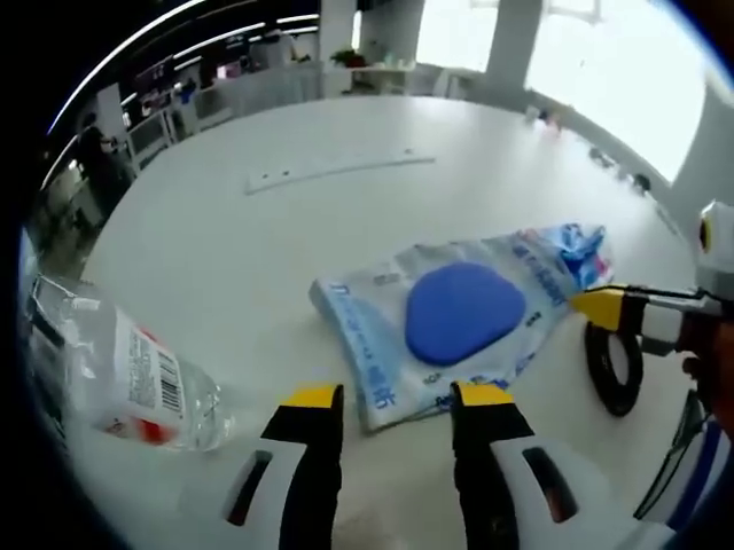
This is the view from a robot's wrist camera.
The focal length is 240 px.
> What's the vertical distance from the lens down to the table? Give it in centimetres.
It's 16.6 cm up.
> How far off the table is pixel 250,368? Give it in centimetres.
It's 0.0 cm up.
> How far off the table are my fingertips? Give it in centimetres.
I'd estimate 3.6 cm.
